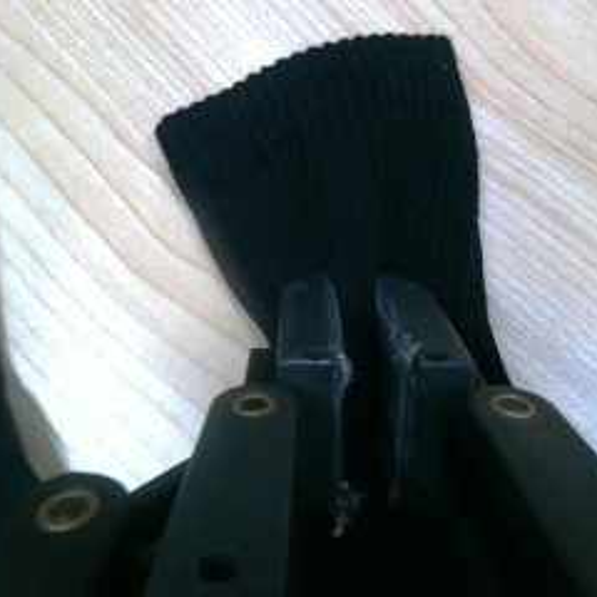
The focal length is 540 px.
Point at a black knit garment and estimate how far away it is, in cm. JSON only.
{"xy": [322, 157], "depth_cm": 10.2}
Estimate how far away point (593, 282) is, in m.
0.116
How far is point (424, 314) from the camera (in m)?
0.085
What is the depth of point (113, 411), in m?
0.112
